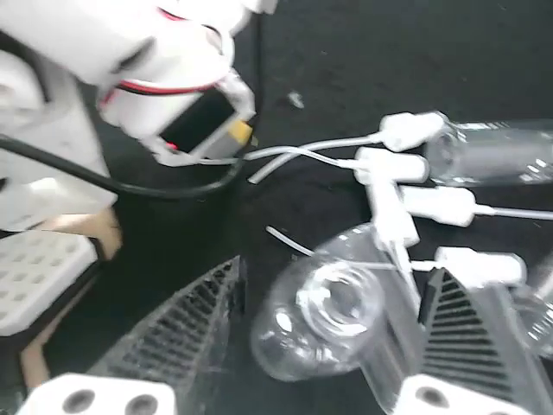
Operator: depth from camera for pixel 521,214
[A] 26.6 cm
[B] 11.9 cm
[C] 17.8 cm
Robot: A
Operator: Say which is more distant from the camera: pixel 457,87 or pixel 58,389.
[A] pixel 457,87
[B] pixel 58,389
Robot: A
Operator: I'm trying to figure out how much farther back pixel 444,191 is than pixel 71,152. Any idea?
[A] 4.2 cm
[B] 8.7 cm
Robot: B
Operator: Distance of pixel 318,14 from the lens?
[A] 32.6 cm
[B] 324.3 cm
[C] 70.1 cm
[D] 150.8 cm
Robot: A
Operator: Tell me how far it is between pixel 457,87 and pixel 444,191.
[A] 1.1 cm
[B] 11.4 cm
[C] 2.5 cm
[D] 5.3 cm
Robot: B
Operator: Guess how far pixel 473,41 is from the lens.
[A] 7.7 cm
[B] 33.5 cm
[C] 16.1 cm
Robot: B
